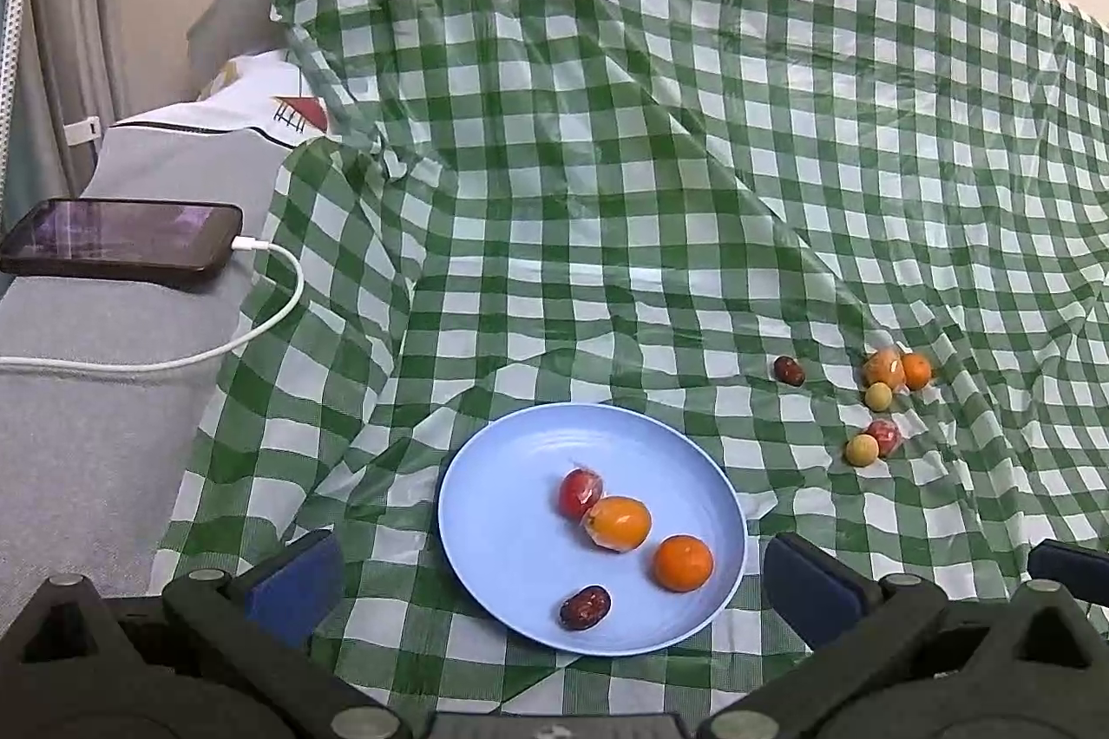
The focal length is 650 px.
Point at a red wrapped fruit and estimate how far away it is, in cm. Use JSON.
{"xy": [580, 491], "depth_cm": 40.7}
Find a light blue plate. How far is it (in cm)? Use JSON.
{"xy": [492, 547], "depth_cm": 38.8}
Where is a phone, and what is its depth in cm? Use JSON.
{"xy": [119, 239], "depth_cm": 31.3}
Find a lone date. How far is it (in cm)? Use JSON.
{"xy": [789, 369], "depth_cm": 55.1}
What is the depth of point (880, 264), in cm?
66.3
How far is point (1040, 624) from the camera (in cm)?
7.3
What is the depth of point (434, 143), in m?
0.656
